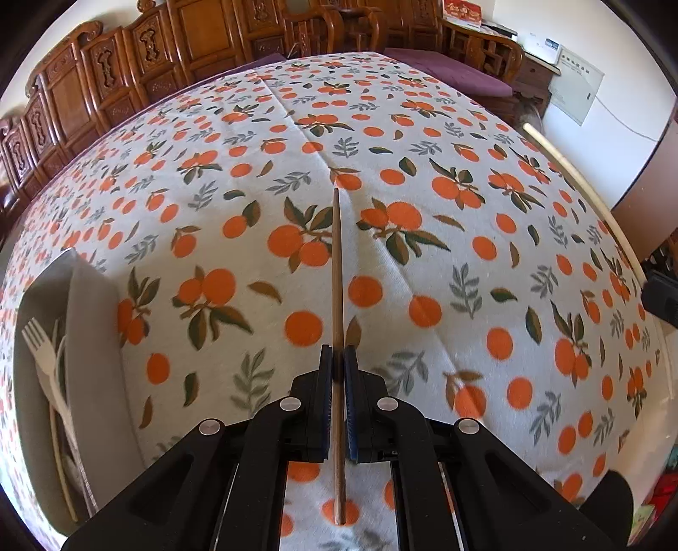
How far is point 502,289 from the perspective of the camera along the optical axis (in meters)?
0.15

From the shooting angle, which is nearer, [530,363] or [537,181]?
[530,363]

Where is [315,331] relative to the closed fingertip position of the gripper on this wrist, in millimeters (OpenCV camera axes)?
(-13, -11, 12)

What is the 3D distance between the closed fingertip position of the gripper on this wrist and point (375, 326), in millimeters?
28

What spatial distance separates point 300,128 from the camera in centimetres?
23.8

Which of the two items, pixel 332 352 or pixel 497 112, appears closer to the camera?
pixel 332 352

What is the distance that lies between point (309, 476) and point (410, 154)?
257 millimetres

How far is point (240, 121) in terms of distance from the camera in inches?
10.13

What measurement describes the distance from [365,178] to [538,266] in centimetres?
15.7

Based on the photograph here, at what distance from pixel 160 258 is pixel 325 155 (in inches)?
6.48

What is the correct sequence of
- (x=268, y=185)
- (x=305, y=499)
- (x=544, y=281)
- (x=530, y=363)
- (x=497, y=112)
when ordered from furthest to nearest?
(x=497, y=112) > (x=268, y=185) > (x=544, y=281) > (x=530, y=363) > (x=305, y=499)

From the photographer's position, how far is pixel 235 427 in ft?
0.23

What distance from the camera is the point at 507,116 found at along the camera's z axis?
2.455 feet

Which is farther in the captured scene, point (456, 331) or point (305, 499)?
point (456, 331)

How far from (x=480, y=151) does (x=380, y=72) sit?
273 mm

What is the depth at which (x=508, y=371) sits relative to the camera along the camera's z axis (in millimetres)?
127

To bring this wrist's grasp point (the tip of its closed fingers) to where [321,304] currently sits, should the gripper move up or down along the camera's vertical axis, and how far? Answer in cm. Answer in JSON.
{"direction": "up", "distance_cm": 2.5}

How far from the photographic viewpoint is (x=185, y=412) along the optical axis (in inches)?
4.74

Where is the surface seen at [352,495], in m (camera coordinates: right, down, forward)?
(0.007, 0.106, 0.102)

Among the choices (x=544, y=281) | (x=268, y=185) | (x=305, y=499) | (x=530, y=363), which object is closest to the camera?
(x=305, y=499)

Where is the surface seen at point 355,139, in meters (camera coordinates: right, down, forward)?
(0.016, -0.145, 0.225)

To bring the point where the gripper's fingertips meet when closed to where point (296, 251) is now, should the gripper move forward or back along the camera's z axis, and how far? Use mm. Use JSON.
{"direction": "forward", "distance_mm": 36}

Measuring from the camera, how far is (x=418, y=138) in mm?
228

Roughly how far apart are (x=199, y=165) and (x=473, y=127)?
1.060ft

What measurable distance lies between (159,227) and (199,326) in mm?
109

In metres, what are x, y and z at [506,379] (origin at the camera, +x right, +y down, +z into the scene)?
(0.100, 0.054, 0.125)

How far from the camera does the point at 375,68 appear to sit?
35.5cm
